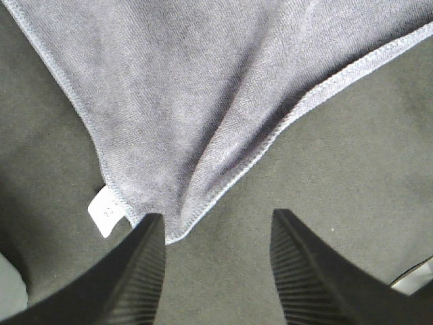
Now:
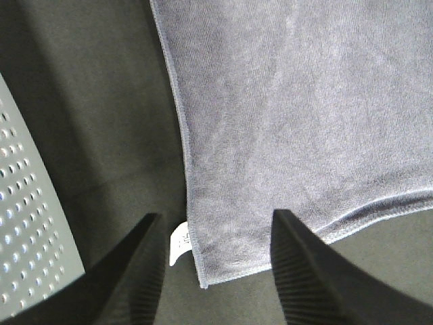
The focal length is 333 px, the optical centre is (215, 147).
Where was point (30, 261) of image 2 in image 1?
out of view
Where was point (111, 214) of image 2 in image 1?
[19, 199]
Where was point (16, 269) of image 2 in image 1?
out of view
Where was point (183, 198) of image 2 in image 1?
[95, 158]
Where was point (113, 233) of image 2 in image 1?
[30, 219]
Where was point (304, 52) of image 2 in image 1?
out of view
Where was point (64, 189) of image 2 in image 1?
out of view
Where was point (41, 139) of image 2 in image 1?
out of view
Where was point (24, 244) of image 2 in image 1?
out of view
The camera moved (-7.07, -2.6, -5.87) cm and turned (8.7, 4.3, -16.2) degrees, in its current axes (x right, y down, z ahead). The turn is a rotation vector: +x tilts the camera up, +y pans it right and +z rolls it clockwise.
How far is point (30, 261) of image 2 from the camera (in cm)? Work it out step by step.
Same point in image 1: out of view, so can't triangulate
Depth ≈ 19.1 cm
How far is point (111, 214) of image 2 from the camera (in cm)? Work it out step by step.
Same point in image 1: (19, 199)
Lens distortion: small
Corrected for the turn = (19, 199) rotated by (-8.7, -4.3, 16.2) degrees = (-36, 190)
Shift in x = -36 - 111 = -147 px
Pixels from centre = -36 - 215 = -251 px
Depth = (focal length · move right - pixels from centre · move ahead) / shift = (333 · (-7.07) - (-251) · (-5.87)) / (-147) = (-2354.31 - 1473.37) / (-147) = -3827.68 / (-147) = 26.0 cm
